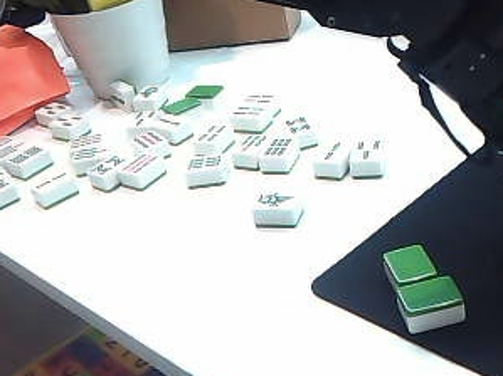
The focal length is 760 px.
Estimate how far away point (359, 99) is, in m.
0.947
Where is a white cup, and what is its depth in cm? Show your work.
Position in the image: (115, 44)
Endpoints: (72, 57), (165, 32)
Apparent size = sqrt((165 - 72)^2 + (57 - 32)^2) = 96 px
Actual size: about 13.3 cm
Distance from the camera = focal length * actual size / apparent size = 760 * 13.3 / 96 = 105.3 cm
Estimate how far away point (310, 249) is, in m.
0.698
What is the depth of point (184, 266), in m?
0.711
